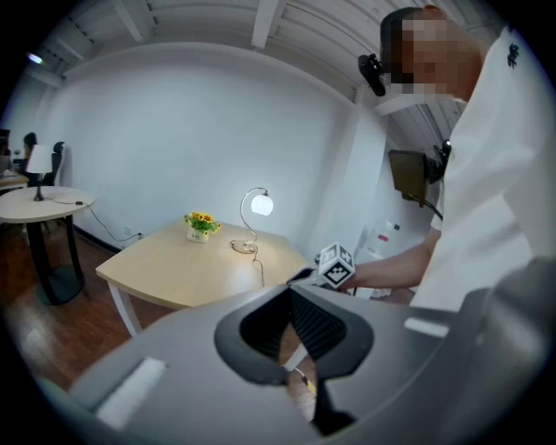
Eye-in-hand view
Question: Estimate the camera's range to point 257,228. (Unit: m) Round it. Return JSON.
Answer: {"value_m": 1.33}

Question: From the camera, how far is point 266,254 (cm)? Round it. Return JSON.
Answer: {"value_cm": 84}

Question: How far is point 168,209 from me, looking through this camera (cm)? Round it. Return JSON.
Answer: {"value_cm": 106}

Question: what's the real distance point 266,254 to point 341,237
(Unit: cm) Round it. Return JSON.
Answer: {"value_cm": 92}

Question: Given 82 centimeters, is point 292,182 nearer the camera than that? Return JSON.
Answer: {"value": false}

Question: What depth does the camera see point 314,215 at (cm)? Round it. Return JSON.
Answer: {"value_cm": 146}

